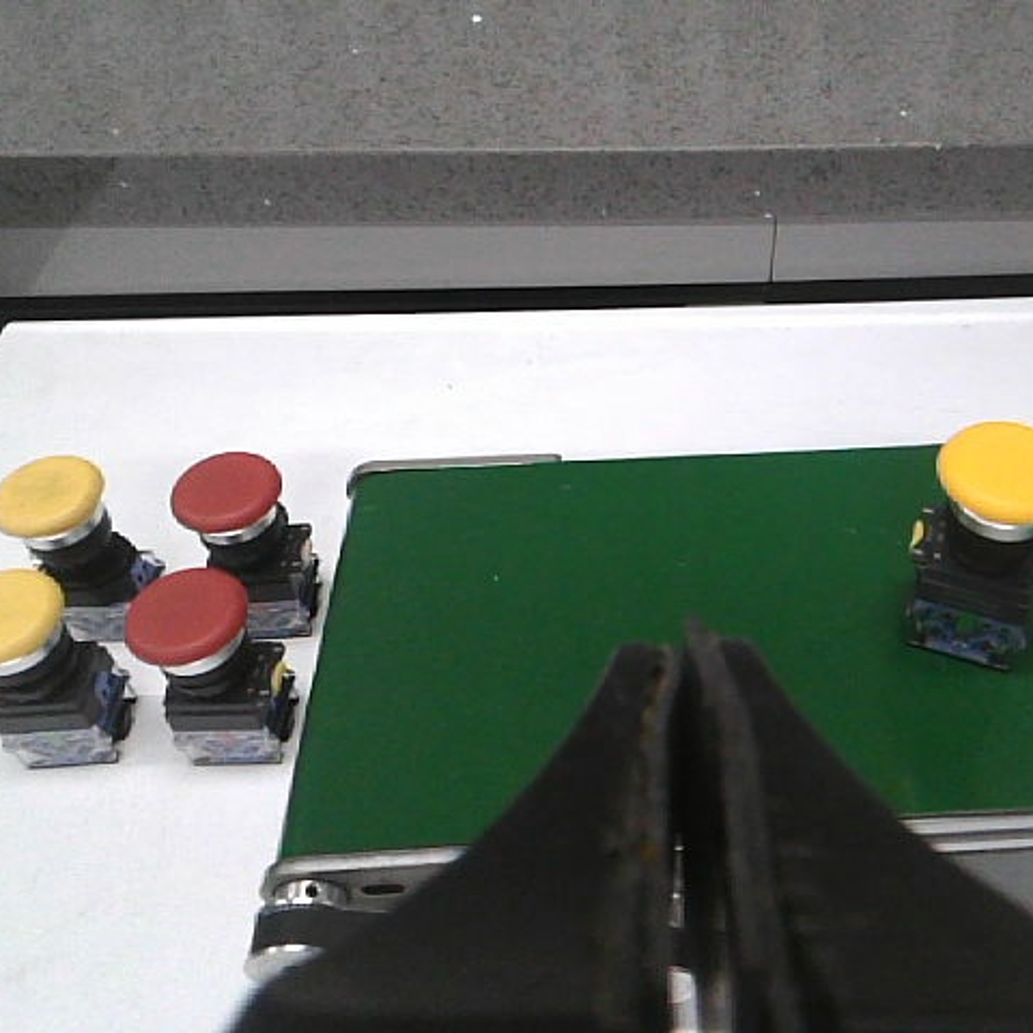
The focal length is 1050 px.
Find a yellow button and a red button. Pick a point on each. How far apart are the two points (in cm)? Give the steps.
Yellow button: pixel (1006, 472), depth ≈ 30.2 cm
Red button: pixel (227, 493), depth ≈ 37.7 cm
Difference across the image ≈ 25.4 cm
Depth difference = 37.7 - 30.2 = 7.5 cm
Distance = √(difference across the image² + depth difference²) = √(25.4² + 7.5²) = 26.5 cm
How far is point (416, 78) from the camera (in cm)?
55.6
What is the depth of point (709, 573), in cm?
36.1
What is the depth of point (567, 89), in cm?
55.0
